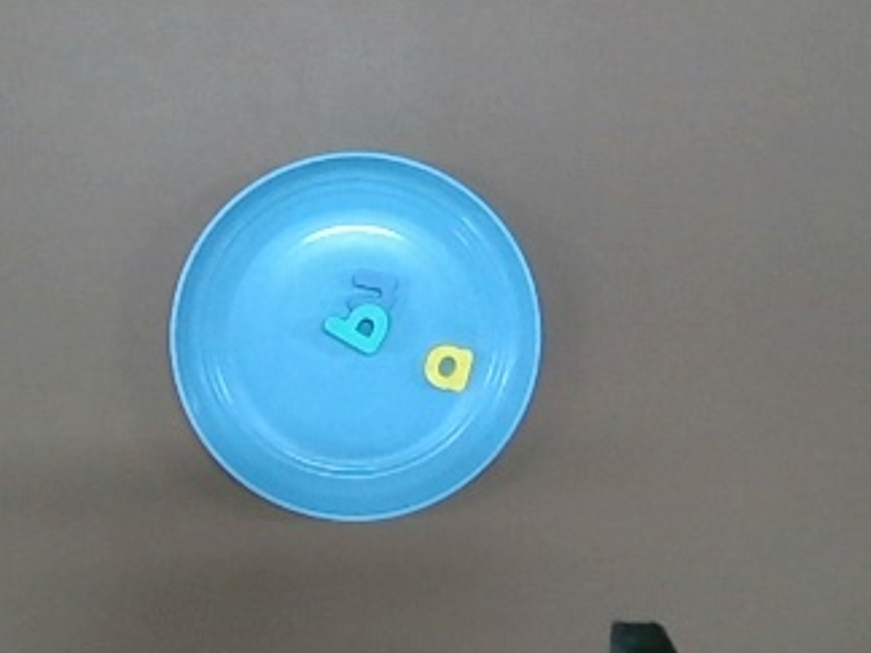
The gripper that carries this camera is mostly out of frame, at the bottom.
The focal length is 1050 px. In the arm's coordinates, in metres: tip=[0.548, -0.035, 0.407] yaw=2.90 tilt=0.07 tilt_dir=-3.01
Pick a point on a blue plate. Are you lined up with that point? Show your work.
Blue plate: at (353, 310)
Where the gripper would land: (303, 322)
Error right in the image ≈ 0.027 m
Error up in the image ≈ 0.007 m
Image right, in the arm's axes = (cos(yaw), sin(yaw)) = (cos(2.90), sin(2.90)) = (-0.971, 0.239)
Image up, in the arm's axes = (-sin(yaw), cos(yaw)) = (-0.239, -0.971)
Move = error right · image right + error up · image up = 0.027 · (-0.971, 0.239) + 0.007 · (-0.239, -0.971) = (-0.028, 0.000) m
New position = tip + move = (0.548, -0.035) + (-0.028, 0.000) = (0.520, -0.035) m
Distance to move = √((-0.028)² + 0.000²) = 0.028 m
Lined up (within 0.02 m)? 0.028 ≥ 0.02, so no
